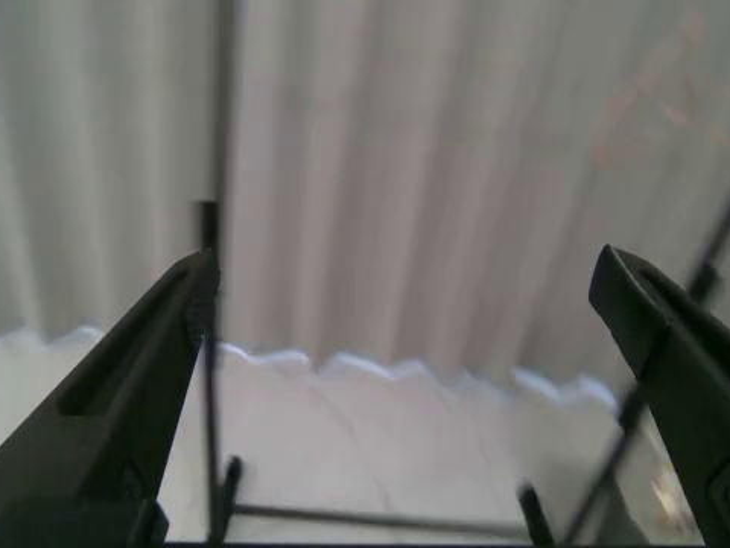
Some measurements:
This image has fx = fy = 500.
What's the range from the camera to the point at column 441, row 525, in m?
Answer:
1.10 m
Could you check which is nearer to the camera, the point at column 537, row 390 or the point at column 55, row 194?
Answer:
the point at column 55, row 194
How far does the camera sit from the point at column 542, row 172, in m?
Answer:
1.25 m
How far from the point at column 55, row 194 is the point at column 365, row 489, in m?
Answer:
1.06 m
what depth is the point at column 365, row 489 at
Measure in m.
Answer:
1.16 m
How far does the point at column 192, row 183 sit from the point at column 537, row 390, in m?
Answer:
1.21 m
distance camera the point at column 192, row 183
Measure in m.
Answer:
1.26 m
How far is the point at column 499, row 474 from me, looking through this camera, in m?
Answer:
1.27 m
